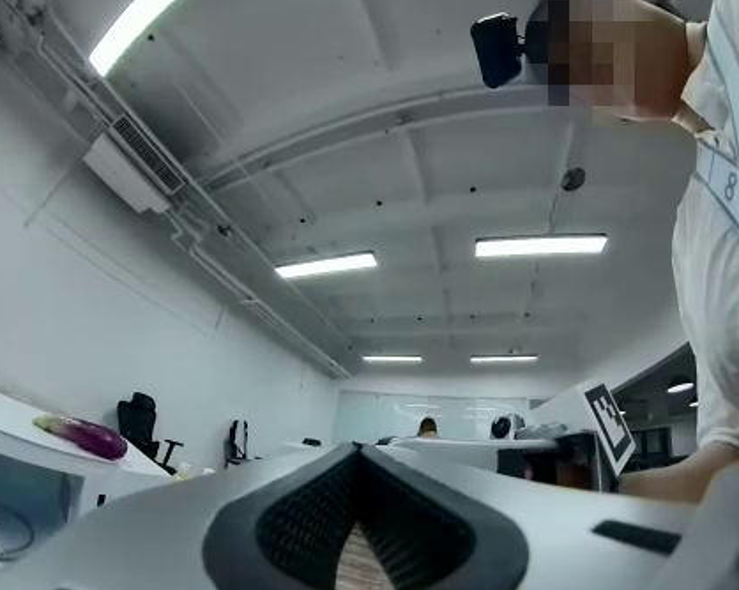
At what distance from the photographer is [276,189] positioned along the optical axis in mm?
3034

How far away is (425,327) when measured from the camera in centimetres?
554.3

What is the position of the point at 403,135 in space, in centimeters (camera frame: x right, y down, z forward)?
(31.6, -144.4, 224.5)

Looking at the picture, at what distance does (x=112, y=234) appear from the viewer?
7.201 ft

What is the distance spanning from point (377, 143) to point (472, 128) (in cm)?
90.1

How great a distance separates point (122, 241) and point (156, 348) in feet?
4.29

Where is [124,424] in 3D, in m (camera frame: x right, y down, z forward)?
(-2.366, 1.209, 1.817)

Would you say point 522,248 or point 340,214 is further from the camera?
point 340,214

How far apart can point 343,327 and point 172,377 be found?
12.438ft

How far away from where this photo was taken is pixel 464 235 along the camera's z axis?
3.42 meters

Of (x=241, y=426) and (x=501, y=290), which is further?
(x=501, y=290)

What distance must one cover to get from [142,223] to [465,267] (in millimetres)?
4378

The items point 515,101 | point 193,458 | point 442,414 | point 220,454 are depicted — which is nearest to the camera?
point 515,101

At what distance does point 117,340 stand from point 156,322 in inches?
20.41

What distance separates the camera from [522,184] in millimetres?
2602

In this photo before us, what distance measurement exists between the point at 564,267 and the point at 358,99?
11.429ft

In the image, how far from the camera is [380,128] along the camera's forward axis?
87.29 inches

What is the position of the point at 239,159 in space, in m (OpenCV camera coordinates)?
(-1.269, -1.372, 2.376)

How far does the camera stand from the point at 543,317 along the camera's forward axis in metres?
4.70

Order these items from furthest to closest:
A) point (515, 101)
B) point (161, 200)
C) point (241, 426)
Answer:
1. point (241, 426)
2. point (161, 200)
3. point (515, 101)

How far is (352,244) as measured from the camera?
149.57 inches

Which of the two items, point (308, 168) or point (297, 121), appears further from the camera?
point (308, 168)

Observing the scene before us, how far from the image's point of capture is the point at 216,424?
3176 millimetres
